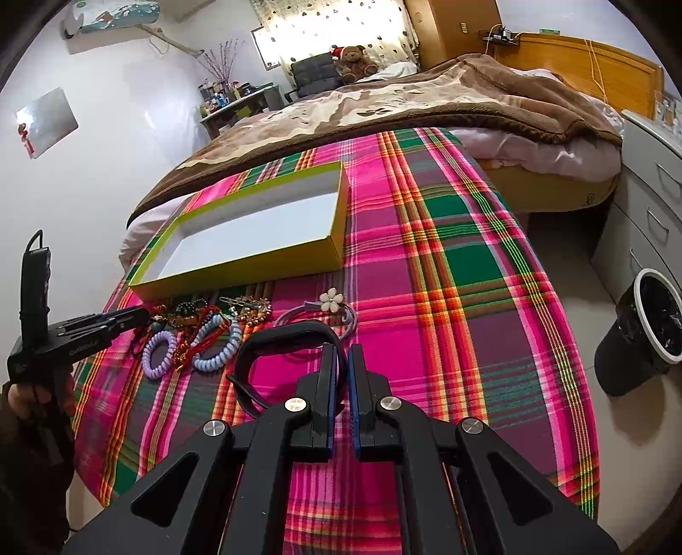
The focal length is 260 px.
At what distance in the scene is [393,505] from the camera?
0.304 feet

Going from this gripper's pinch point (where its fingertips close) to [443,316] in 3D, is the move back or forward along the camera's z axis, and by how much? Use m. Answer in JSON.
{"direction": "forward", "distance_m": 0.027}

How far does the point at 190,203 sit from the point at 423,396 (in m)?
0.559

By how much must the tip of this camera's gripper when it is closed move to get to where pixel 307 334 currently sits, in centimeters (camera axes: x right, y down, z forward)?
(-1.7, -1.3, 0.1)

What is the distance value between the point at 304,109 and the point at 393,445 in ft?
4.896

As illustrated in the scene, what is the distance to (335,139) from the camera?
532 millimetres

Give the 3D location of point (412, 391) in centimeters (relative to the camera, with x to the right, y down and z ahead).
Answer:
(4.0, 5.7, 13.1)

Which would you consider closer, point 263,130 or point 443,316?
point 443,316

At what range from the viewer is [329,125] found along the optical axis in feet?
2.407

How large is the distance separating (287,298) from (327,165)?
174mm

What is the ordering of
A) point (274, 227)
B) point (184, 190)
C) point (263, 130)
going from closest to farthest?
1. point (274, 227)
2. point (184, 190)
3. point (263, 130)

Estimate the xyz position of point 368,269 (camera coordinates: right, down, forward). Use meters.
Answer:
(0.023, -0.013, 0.201)

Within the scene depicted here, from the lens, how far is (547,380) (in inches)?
4.15

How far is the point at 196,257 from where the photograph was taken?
300 millimetres

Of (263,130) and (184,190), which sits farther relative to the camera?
(263,130)

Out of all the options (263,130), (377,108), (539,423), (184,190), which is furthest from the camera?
(263,130)

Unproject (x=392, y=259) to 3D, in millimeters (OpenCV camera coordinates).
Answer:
(42, -21, 201)

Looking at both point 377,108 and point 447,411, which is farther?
point 377,108

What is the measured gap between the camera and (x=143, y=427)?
0.501 ft

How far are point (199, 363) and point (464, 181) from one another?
304 millimetres

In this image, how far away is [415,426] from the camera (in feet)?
0.202

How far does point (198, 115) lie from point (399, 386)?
2.818m

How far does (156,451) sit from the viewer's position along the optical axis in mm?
135

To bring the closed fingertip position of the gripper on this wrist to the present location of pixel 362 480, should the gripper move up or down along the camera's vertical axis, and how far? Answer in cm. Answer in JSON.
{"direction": "down", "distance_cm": 6.1}

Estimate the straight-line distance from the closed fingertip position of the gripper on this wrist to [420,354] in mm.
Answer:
49

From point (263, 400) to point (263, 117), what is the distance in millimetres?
1881

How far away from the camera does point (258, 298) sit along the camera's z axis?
0.707 feet
